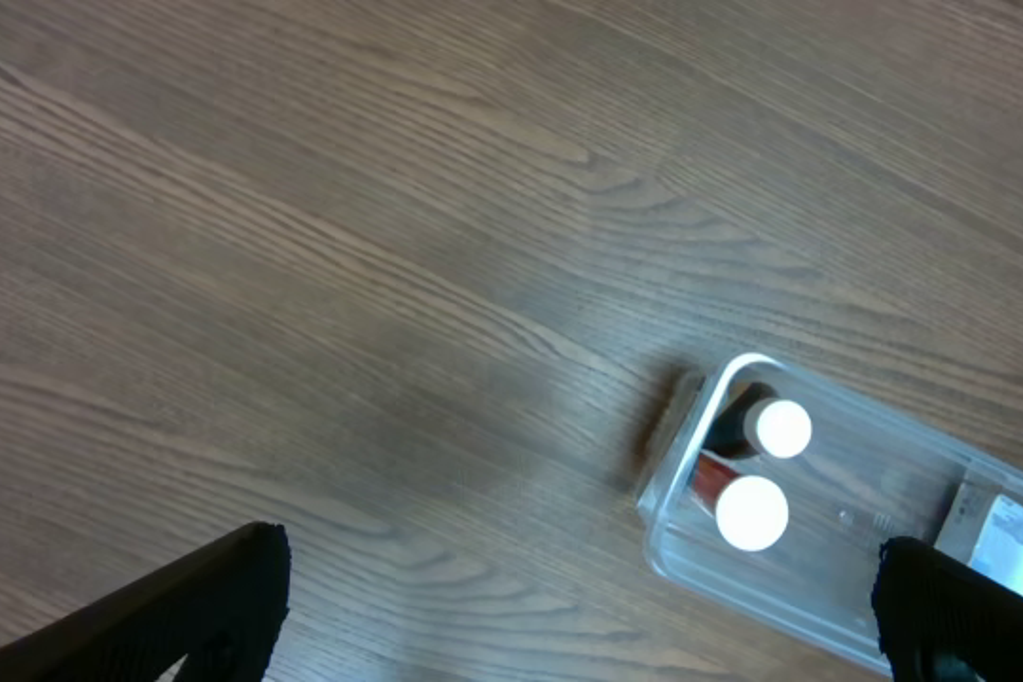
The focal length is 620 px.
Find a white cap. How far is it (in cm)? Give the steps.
Location: (753, 502)
Edges: (751, 476), (751, 550)
Apparent span = 550 - 476 = 74 px
True span ~ 3.4 cm
Depth = focal length * true span / apparent span = 620 * 3.4 / 74 = 28.5 cm
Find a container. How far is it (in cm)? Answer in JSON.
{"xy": [878, 480], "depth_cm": 44.0}
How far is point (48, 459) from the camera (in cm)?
37.8
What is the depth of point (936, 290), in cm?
45.0
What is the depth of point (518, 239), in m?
0.415
